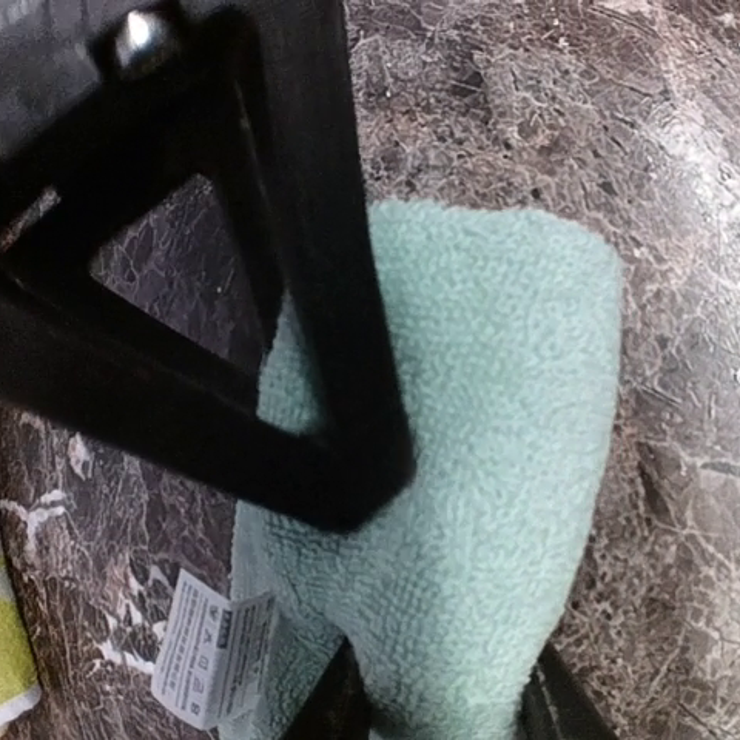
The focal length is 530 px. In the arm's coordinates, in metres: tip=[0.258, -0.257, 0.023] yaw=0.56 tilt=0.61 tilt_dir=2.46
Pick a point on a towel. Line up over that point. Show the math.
Towel: at (449, 589)
Going straight down, the gripper lands at: (446, 652)
Offset right in the image ≈ 0.007 m
Offset up in the image ≈ 0.020 m
Image right, in the arm's axes = (cos(yaw), sin(yaw)) = (cos(0.56), sin(0.56)) = (0.847, 0.531)
Image up, in the arm's axes = (-sin(yaw), cos(yaw)) = (-0.531, 0.847)
Move = offset right × image right + offset up × image up = 0.007 × (0.847, 0.531) + 0.020 × (-0.531, 0.847) = (-0.005, 0.021) m
Target = tip + move = (0.258, -0.257) + (-0.005, 0.021) = (0.253, -0.236) m
Distance to move = √((-0.005)² + 0.021²) = 0.022 m
Already lined up (within 0.02 m)? 0.022 ≥ 0.02, so no
